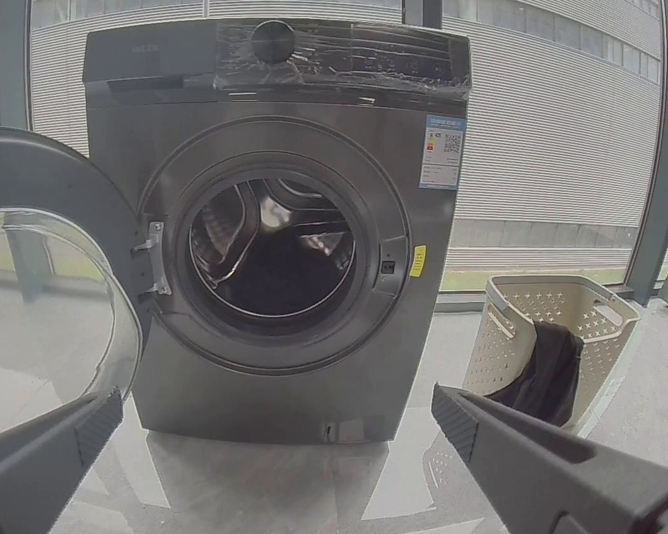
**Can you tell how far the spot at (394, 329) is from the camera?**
Around 0.600 meters.

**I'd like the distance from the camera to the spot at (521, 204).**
Around 1.272 meters.

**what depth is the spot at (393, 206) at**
Around 0.507 meters.

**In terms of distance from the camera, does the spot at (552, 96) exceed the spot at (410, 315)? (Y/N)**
Y.

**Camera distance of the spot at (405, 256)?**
Around 0.546 meters.

